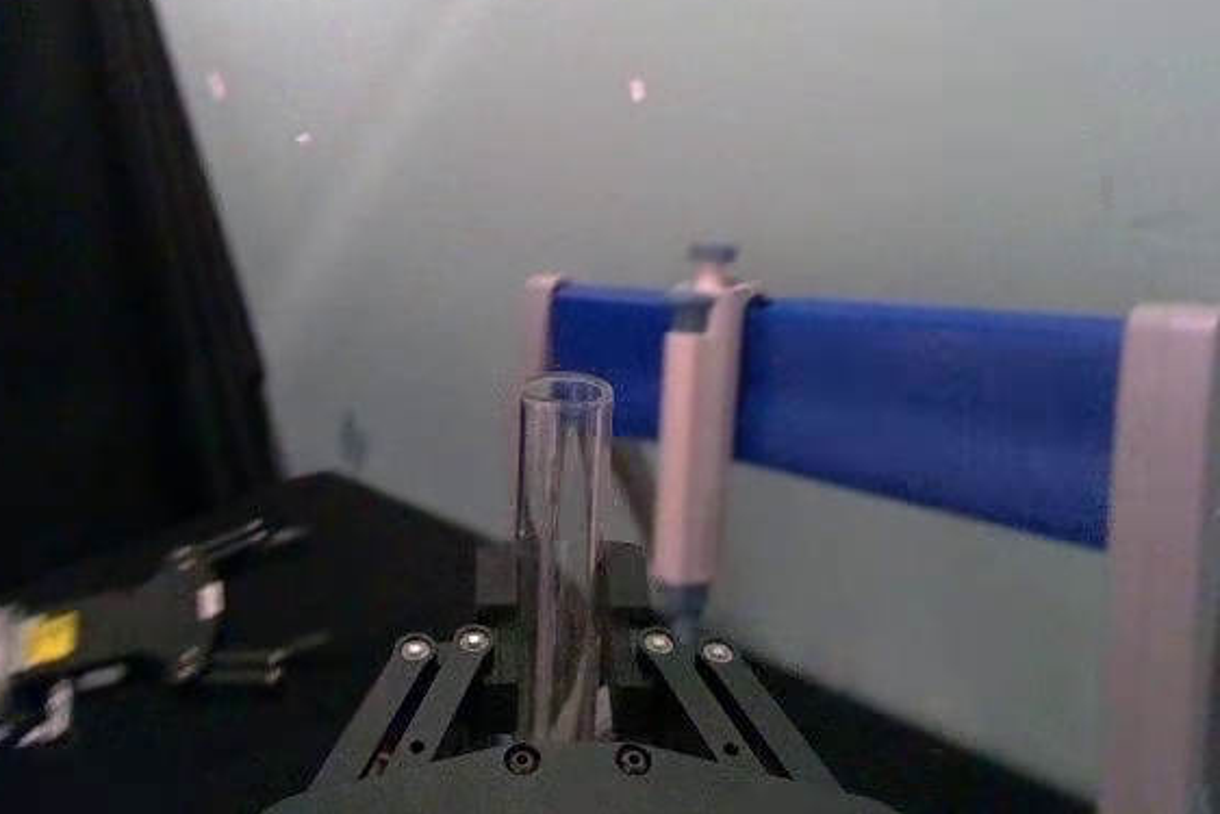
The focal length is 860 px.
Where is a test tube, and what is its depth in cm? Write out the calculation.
Location: (556, 693)
Endpoints: (517, 556), (599, 559)
Apparent size = √((599 - 517)² + (559 - 556)²) = 82 px
Actual size ≈ 1.4 cm
Depth = focal length · actual size / apparent size = 860 · 1.4 / 82 = 14.7 cm
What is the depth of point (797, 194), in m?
0.441
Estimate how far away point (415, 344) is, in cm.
77.7
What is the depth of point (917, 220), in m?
0.397
